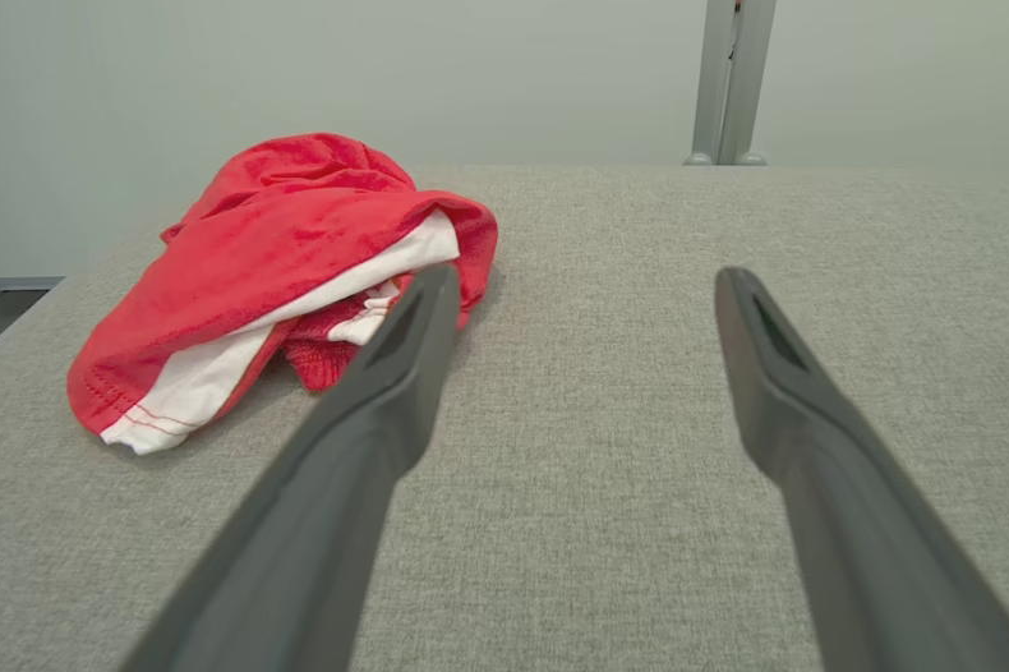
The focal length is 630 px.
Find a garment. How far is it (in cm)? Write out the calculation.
Pixel: (308, 233)
Endpoints: (70, 367), (451, 194)
Apparent size = √((451 − 70)² + (367 − 194)²) = 418 px
Physical size ≈ 16.9 cm
Distance = focal length × physical size ÷ apparent size = 630 × 16.9 ÷ 418 = 25.5 cm
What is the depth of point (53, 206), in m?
0.785
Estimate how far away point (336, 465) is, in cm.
6.9
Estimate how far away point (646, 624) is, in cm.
18.2
